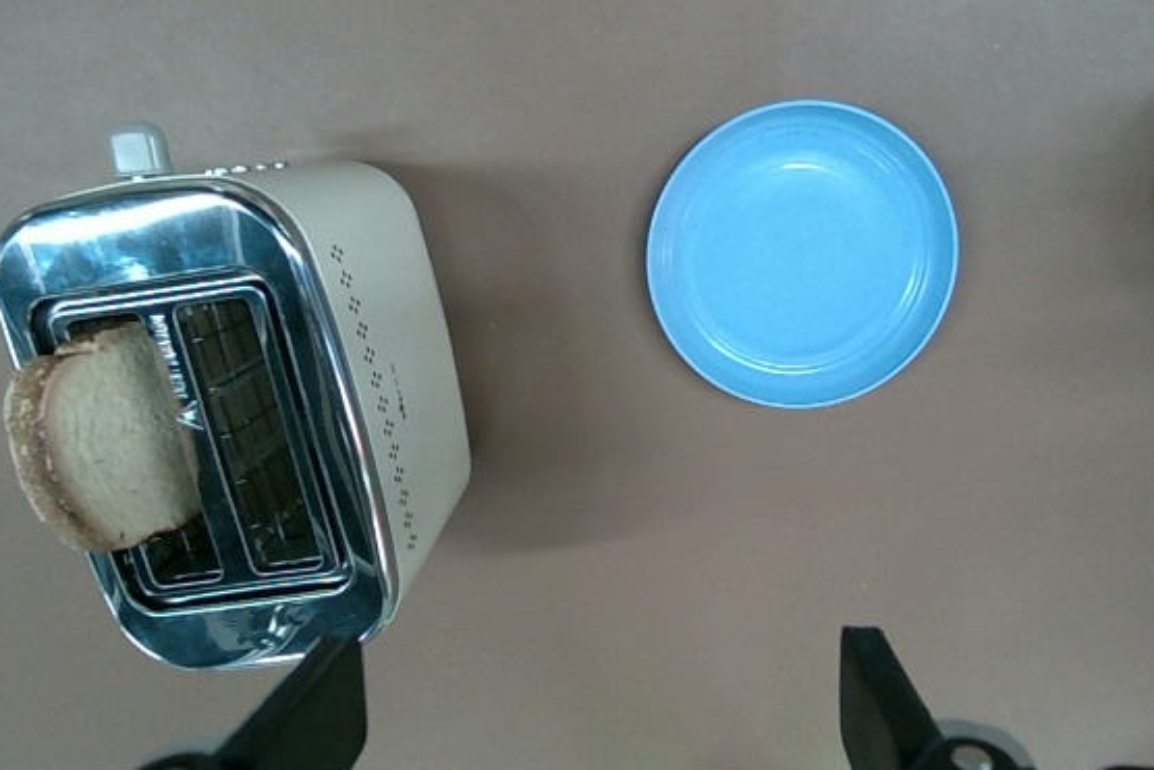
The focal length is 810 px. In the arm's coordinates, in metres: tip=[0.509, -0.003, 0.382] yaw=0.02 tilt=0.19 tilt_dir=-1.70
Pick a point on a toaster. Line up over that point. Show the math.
Toaster: at (275, 279)
Going straight down, the gripper lands at: (657, 277)
Error right in the image ≈ -0.167 m
Error up in the image ≈ 0.036 m
Image right, in the arm's axes = (cos(yaw), sin(yaw)) = (cos(0.02), sin(0.02)) = (1.000, 0.020)
Image up, in the arm's axes = (-sin(yaw), cos(yaw)) = (-0.020, 1.000)
Move = error right × image right + error up × image up = -0.167 × (1.000, 0.020) + 0.036 × (-0.020, 1.000) = (-0.168, 0.033) m
New position = tip + move = (0.509, -0.003) + (-0.168, 0.033) = (0.341, 0.030) m
Distance to move = √((-0.168)² + 0.033²) = 0.171 m
Lined up to begin with (within 0.02 m)? 0.171 ≥ 0.02, so no
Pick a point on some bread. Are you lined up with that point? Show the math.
Bread: at (100, 445)
Going straight down, the gripper lands at: (657, 277)
Error right in the image ≈ -0.247 m
Error up in the image ≈ -0.034 m
Image right, in the arm's axes = (cos(yaw), sin(yaw)) = (cos(0.02), sin(0.02)) = (1.000, 0.020)
Image up, in the arm's axes = (-sin(yaw), cos(yaw)) = (-0.020, 1.000)
Move = error right × image right + error up × image up = -0.247 × (1.000, 0.020) + (-0.034) × (-0.020, 1.000) = (-0.246, -0.039) m
New position = tip + move = (0.509, -0.003) + (-0.246, -0.039) = (0.263, -0.042) m
Distance to move = √((-0.246)² + (-0.039)²) = 0.249 m
Lined up (within 0.02 m)? 0.249 ≥ 0.02, so no
